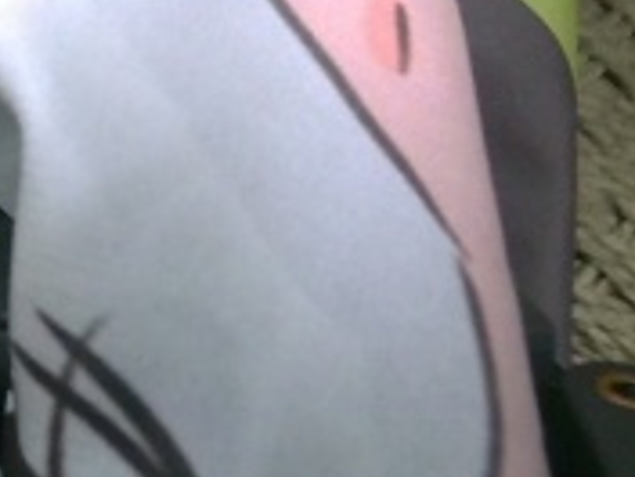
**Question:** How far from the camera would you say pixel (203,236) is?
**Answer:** That's 6.2 centimetres.

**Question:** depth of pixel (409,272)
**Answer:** It's about 6.5 centimetres away.

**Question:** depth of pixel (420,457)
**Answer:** It's roughly 6.3 centimetres from the lens.

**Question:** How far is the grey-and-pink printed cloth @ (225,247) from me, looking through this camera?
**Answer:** About 6.2 centimetres.

